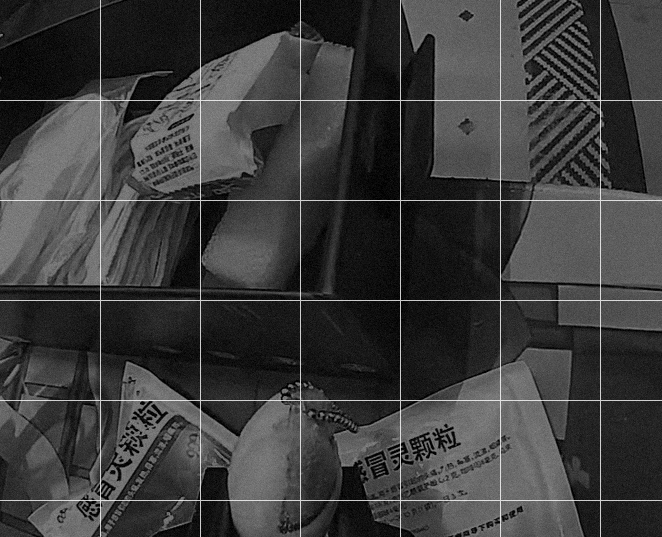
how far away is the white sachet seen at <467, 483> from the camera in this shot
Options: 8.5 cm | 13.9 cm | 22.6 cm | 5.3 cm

13.9 cm

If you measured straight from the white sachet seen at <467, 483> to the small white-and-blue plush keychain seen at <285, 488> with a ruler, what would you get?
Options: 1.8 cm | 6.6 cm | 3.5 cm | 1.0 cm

6.6 cm

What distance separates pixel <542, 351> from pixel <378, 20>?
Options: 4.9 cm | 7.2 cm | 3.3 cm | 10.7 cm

10.7 cm

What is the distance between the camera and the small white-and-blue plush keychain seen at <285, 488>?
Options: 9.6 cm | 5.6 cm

9.6 cm

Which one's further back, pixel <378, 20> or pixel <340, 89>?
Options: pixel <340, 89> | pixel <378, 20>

pixel <340, 89>

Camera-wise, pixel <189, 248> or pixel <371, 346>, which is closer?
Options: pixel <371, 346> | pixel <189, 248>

pixel <371, 346>

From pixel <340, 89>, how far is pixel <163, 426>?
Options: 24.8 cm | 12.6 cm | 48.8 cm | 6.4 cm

12.6 cm

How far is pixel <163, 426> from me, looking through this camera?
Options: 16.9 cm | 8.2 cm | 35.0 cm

16.9 cm

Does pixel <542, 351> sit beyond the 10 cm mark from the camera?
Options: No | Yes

Yes

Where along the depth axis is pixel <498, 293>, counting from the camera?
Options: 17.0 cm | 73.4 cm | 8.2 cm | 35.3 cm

17.0 cm

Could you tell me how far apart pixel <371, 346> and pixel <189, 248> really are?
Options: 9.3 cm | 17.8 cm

9.3 cm

